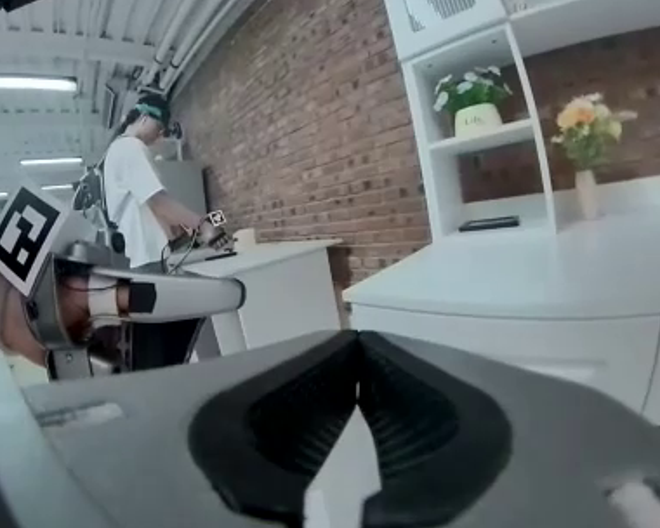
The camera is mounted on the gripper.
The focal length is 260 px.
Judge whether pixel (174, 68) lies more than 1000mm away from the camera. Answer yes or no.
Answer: yes
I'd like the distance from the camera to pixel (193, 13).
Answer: Depth: 1358mm.
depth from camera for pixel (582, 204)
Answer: Roughly 459mm.
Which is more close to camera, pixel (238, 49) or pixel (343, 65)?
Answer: Should be pixel (343, 65).
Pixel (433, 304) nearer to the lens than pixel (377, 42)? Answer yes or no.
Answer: yes
